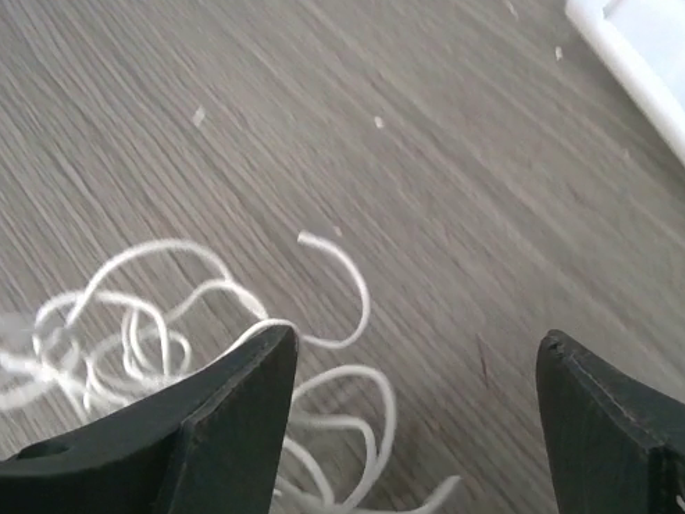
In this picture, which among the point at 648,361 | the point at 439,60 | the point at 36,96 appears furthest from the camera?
the point at 36,96

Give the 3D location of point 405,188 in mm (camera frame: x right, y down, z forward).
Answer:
(22, -24, 209)

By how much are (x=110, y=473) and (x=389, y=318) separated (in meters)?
0.131

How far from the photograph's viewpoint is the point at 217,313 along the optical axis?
0.670 feet

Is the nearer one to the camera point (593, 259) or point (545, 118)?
point (593, 259)

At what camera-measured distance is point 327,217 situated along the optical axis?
0.691 feet

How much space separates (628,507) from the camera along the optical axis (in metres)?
0.078

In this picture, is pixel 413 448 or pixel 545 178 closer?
pixel 413 448

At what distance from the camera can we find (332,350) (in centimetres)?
19.1

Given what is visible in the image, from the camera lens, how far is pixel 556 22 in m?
0.225

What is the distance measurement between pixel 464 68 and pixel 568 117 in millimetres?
44

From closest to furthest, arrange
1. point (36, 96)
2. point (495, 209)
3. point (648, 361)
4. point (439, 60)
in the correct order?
point (648, 361) < point (495, 209) < point (439, 60) < point (36, 96)

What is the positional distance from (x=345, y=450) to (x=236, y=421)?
7.8 cm

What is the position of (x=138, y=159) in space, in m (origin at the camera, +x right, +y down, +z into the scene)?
(-0.075, -0.036, 0.236)

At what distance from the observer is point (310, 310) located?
19.8 cm

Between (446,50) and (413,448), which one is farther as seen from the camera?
(446,50)

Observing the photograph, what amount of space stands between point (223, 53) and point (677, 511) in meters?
0.232

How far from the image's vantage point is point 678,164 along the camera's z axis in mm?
192

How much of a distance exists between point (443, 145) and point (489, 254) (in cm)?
4.6

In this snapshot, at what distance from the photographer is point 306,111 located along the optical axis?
23.0 centimetres

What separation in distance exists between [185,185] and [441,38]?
11.2 cm

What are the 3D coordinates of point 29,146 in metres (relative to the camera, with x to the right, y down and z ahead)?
(-0.118, -0.042, 0.248)

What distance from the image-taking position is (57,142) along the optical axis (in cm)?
24.6
